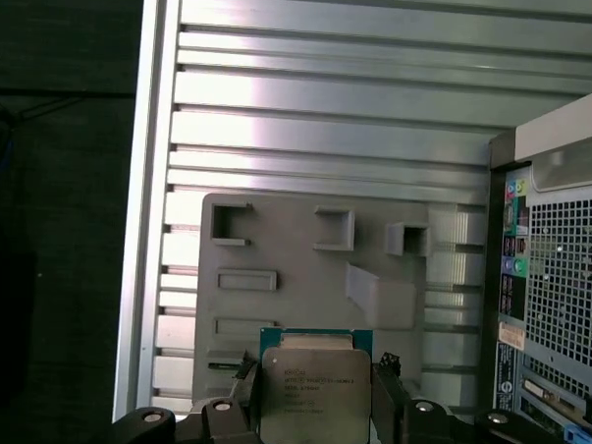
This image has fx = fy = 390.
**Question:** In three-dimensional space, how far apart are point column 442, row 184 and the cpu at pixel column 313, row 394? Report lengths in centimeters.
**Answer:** 29 cm

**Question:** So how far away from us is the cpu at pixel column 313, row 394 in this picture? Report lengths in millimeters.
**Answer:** 150 mm

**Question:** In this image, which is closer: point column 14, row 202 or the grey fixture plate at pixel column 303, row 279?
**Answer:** the grey fixture plate at pixel column 303, row 279

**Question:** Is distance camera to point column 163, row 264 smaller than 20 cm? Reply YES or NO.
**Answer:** NO

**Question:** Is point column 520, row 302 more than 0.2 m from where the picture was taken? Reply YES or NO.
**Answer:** YES

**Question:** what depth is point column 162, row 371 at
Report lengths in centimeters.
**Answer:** 37 cm

